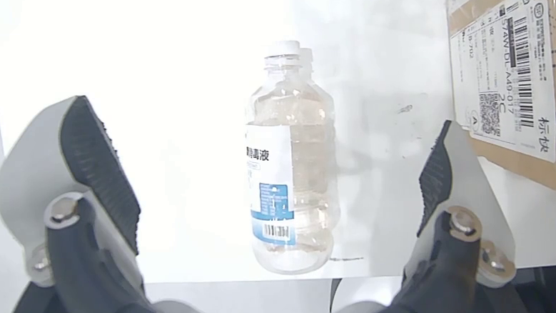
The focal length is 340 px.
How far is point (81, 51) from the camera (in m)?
0.35
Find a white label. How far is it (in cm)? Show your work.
Position in the image: (500, 57)
Opposite edges: (497, 5), (508, 148)
Size in pixels = √((508 − 497)² + (148 − 5)²) = 143 px
Real size ≈ 8.2 cm
Distance from the camera = focal length × real size ÷ size in pixels = 340 × 8.2 ÷ 143 = 19.5 cm
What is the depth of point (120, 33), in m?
0.34
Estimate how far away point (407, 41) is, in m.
0.29
